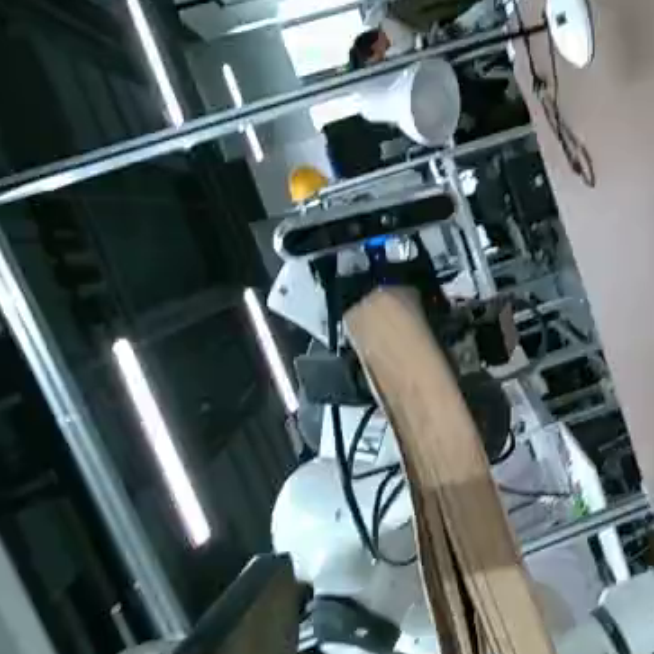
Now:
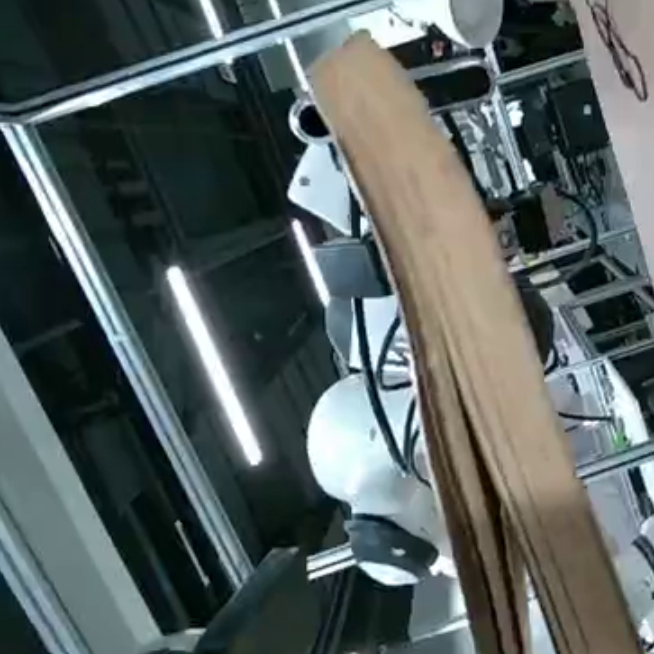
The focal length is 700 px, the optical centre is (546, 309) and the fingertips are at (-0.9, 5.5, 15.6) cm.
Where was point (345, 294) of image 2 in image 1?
[323, 401]
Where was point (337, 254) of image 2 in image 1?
[317, 369]
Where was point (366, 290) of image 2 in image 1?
[344, 399]
